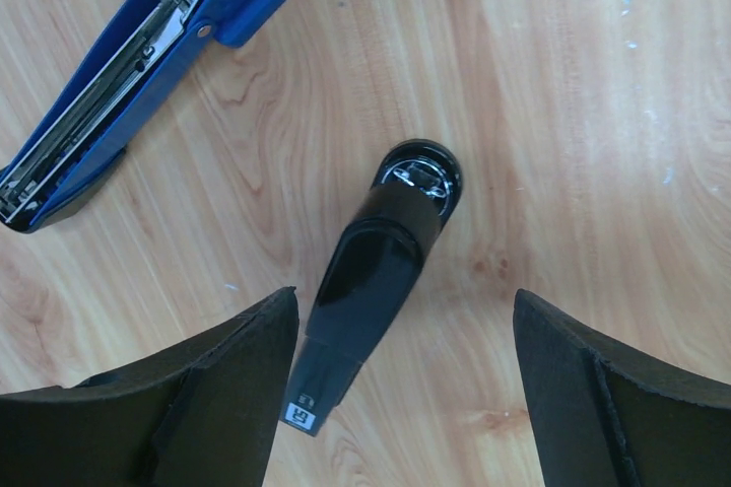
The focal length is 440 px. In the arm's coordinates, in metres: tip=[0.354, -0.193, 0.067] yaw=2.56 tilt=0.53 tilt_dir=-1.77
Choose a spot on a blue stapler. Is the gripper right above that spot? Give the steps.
Blue stapler: at (158, 32)
Going straight down, the gripper lands at: (405, 299)
Offset right in the image: about -0.101 m
Offset up in the image: about 0.083 m
Image right, in the arm's axes = (cos(yaw), sin(yaw)) = (cos(2.56), sin(2.56)) = (-0.836, 0.549)
Image up, in the arm's axes = (-sin(yaw), cos(yaw)) = (-0.549, -0.836)
Move = offset right * image right + offset up * image up = -0.101 * (-0.836, 0.549) + 0.083 * (-0.549, -0.836) = (0.039, -0.125) m
Goal = tip + move = (0.354, -0.193) + (0.039, -0.125) = (0.393, -0.318) m
Length of the move = sqrt(0.039^2 + (-0.125)^2) = 0.131 m
Lined up (within 0.02 m)? 0.131 >= 0.02, so no
